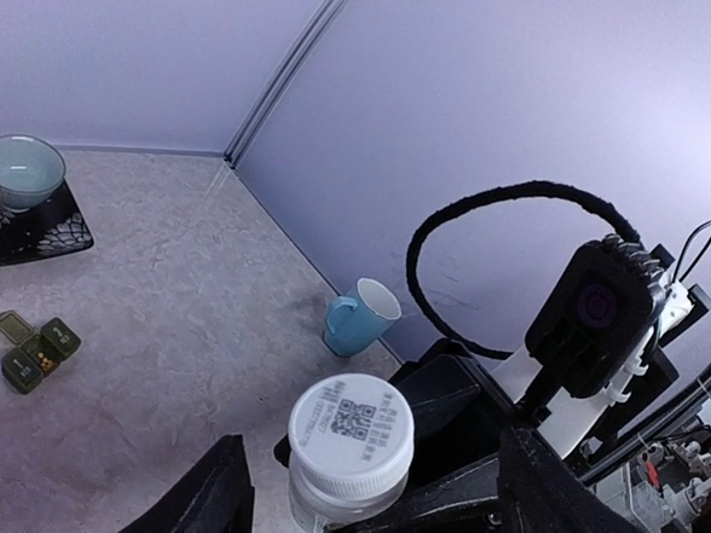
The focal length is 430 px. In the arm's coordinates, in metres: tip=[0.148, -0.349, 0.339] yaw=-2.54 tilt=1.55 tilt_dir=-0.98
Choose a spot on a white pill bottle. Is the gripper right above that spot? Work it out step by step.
White pill bottle: pixel (350, 430)
Going straight down, the gripper lands at: (374, 454)
Gap right in the picture: about -0.013 m
Gap up in the picture: about -0.005 m (as if seen from straight overhead; perspective puts the point's pixel above the landing spot)
Picture right, in the arm's axes = (cos(yaw), sin(yaw)) = (cos(-2.54), sin(-2.54)) = (-0.824, -0.566)
Picture up, in the arm's axes = (-sin(yaw), cos(yaw)) = (0.566, -0.824)
Move = gap right * picture right + gap up * picture up = -0.013 * (-0.824, -0.566) + (-0.005) * (0.566, -0.824) = (0.008, 0.011) m
Goal = tip + move = (0.148, -0.349) + (0.008, 0.011) = (0.156, -0.338) m
Length of the move = sqrt(0.008^2 + 0.011^2) = 0.014 m
Lined up (within 0.02 m)? 0.014 < 0.02, so yes
